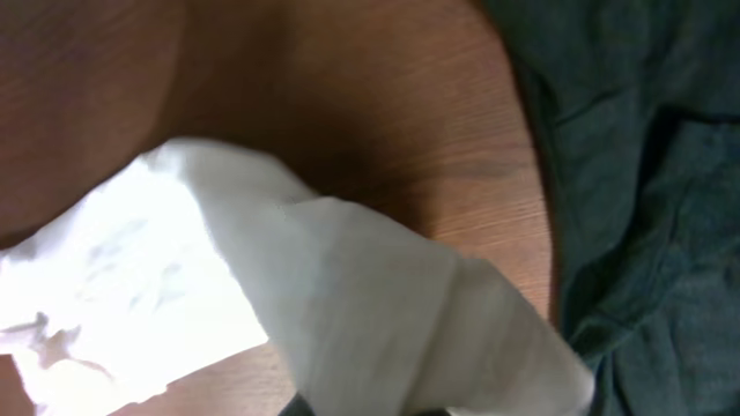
Q1. How far from the camera would you say the dark grey garment located at (626, 173) is?
A1. 19.1 cm

Q2. From the camera's point of view, which is nearer: the surface at (365, 62) or the surface at (61, 20)?
A2. the surface at (365, 62)

Q3. the surface at (306, 162) vs the surface at (503, 185), which is further away
A3. the surface at (306, 162)

Q4. Which sits further from the lens, the surface at (135, 370) or the surface at (598, 72)?
A4. the surface at (135, 370)

Q5. Kindly provide the distance between the surface at (503, 185) and the surface at (598, 339).
A5. 10.8 cm

Q6. Give me the direct distance from the dark grey garment located at (626, 173) to the surface at (306, 162).
A6. 18.5 cm

